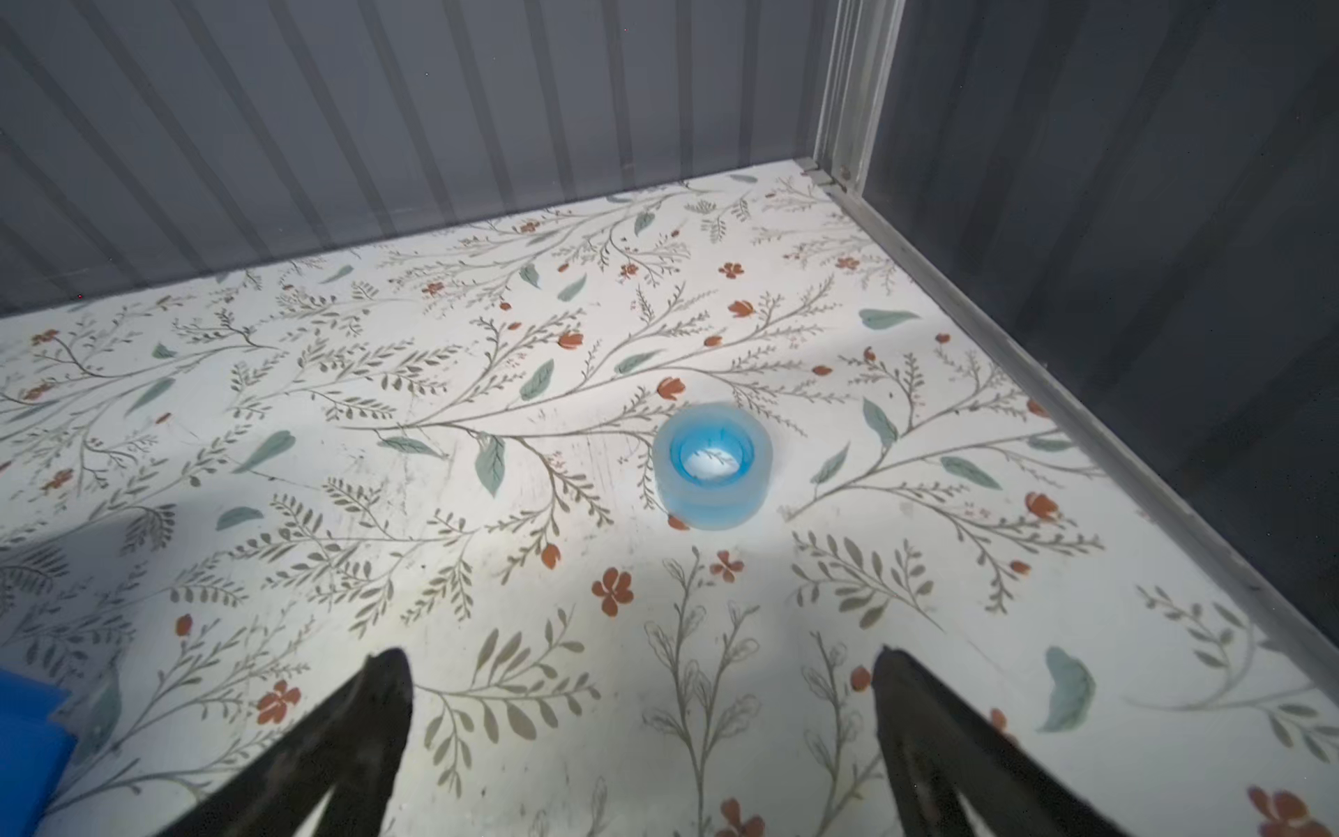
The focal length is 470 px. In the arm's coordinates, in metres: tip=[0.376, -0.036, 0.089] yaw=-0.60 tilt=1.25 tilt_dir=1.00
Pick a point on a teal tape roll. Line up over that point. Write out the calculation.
Teal tape roll: at (713, 464)
Spot straight below the gripper: (660, 758)
Gap right in the image ≈ 0.028 m
Gap up in the image ≈ 0.100 m
Image right, in the arm's axes = (cos(yaw), sin(yaw)) = (cos(-0.60), sin(-0.60)) = (0.825, -0.565)
Image up, in the arm's axes = (-sin(yaw), cos(yaw)) = (0.565, 0.825)
Move = gap right * image right + gap up * image up = 0.028 * (0.825, -0.565) + 0.100 * (0.565, 0.825) = (0.080, 0.067) m
Target = tip + move = (0.376, -0.036) + (0.080, 0.067) = (0.456, 0.031) m
Length of the move = sqrt(0.080^2 + 0.067^2) = 0.104 m
Lined up before moving (within 0.02 m)? 0.104 >= 0.02, so no
